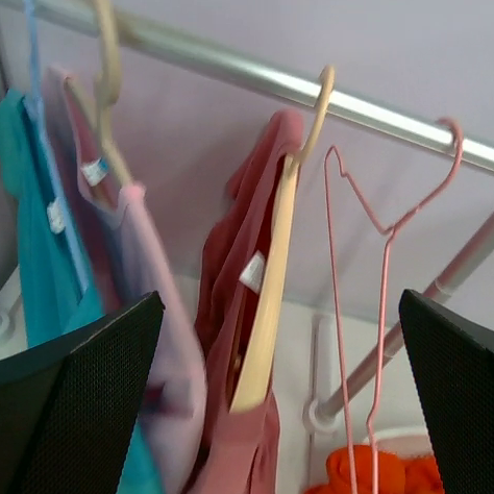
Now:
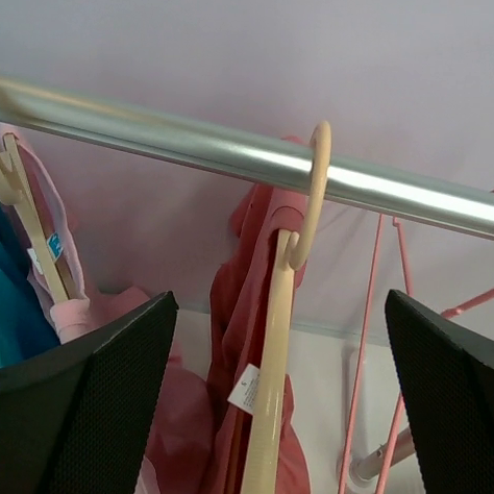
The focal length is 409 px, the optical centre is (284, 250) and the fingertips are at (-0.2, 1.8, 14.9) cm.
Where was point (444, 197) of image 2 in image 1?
[404, 119]
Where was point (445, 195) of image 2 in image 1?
[405, 117]
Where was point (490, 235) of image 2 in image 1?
[432, 149]
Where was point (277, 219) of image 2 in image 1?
[284, 148]
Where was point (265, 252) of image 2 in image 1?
[272, 175]
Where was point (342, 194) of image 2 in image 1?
[338, 112]
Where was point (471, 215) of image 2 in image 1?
[421, 134]
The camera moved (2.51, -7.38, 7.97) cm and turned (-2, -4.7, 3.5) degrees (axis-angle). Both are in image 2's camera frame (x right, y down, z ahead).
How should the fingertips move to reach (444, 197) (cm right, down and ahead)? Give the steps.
In image 1: (404, 119)
Lens distortion: small
Without the rotation = (404, 119) rotated by (2, 4.7, -3.5) degrees = (434, 91)
Disparity in y = 91 − 197 = -106 px
Pixels from centre = 91 − 250 = -159 px
Depth = (focal length × move down − pixels from centre × move ahead) ÷ disparity = (409 × (-7.38) − (-159) × 7.97) ÷ (-106) = (-3018.42 − (-1267.23)) ÷ (-106) = -1751.19 ÷ (-106) = 16.5 cm
Right of the camera = (x − centre x) × depth ÷ focal length = (444 − 284) × 16.5 ÷ 409 = 6.5 cm
Down from the camera = (y − centre y) × depth ÷ focal length = (197 − 250) × 16.5 ÷ 409 = -2.1 cm
Offset = (right, down, depth) − fingertips = (6.5, -2.1, 16.5) − (-0.2, 1.8, 14.9) = (6.7, -3.9, 1.6) cm
Between the fingers? no
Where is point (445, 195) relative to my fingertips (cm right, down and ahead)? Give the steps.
In image 1: (405, 117)
Lens distortion: small
Without the rotation = (405, 117) rotated by (2, 4.7, -3.5) degrees = (435, 89)
Disparity in y = 89 − 195 = -106 px
Pixels from centre = 89 − 250 = -161 px
Depth = (focal length × move down − pixels from centre × move ahead) ÷ disparity = (409 × (-7.38) − (-161) × 7.97) ÷ (-106) = (-3018.42 − (-1283.17)) ÷ (-106) = -1735.25 ÷ (-106) = 16.4 cm
Right of the camera = (x − centre x) × depth ÷ focal length = (445 − 284) × 16.4 ÷ 409 = 6.5 cm
Down from the camera = (y − centre y) × depth ÷ focal length = (195 − 250) × 16.4 ÷ 409 = -2.2 cm
Offset = (right, down, depth) − fingertips = (6.5, -2.2, 16.4) − (-0.2, 1.8, 14.9) = (6.7, -4.0, 1.5) cm
Between the fingers? no
